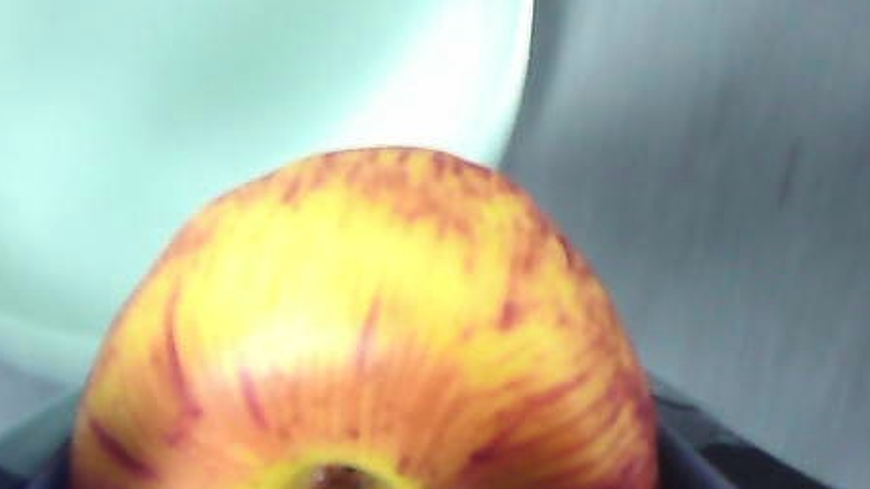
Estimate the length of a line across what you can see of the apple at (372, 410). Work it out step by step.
Real size ≈ 6.3 cm
Edges: (79, 410), (652, 410)
Size in pixels = 652 − 79 = 573 px
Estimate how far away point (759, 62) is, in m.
0.241
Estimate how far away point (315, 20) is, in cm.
24.9
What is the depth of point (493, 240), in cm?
9.0
